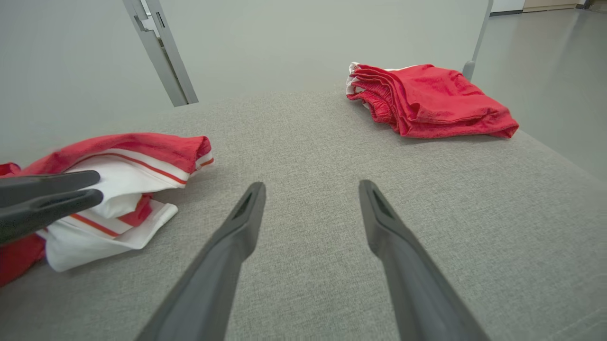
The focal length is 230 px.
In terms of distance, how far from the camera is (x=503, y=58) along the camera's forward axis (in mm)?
2122

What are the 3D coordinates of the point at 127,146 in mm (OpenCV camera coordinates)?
(-143, -19, 189)

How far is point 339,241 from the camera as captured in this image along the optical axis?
0.187 metres

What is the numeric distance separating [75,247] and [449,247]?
282mm

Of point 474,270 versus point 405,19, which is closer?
point 474,270

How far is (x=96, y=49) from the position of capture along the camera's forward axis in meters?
0.581

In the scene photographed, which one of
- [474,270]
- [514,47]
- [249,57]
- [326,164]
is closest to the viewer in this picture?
[474,270]

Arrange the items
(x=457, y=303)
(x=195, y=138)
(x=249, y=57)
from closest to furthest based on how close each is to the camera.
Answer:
1. (x=457, y=303)
2. (x=195, y=138)
3. (x=249, y=57)

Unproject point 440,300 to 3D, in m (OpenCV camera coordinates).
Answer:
(0.035, 0.033, 0.058)

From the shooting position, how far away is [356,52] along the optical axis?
2.416ft

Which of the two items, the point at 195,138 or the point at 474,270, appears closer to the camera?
the point at 474,270

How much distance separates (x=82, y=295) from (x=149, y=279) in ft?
0.172

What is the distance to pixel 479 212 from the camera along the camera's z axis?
197 millimetres

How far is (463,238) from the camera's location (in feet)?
0.597

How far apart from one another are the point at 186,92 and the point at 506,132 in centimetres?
75.7

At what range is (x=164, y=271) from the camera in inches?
7.07

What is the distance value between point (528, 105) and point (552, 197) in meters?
1.953

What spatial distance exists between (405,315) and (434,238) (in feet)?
0.476

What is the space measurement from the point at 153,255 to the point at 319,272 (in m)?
0.135

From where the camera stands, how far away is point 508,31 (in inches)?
103.29

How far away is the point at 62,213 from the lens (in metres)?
0.139

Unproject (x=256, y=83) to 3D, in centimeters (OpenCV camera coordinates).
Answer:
(-13.9, -27.1, 72.8)

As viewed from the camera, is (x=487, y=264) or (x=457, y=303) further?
(x=487, y=264)
